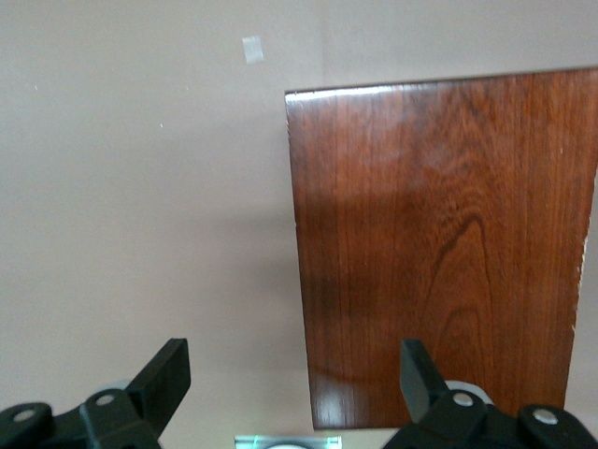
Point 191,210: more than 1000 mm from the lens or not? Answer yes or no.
no

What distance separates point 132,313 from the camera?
around 592 mm

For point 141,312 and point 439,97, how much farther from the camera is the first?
around 305 mm

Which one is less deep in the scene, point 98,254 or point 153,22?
point 153,22

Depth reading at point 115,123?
around 511 mm

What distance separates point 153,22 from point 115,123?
around 146 mm

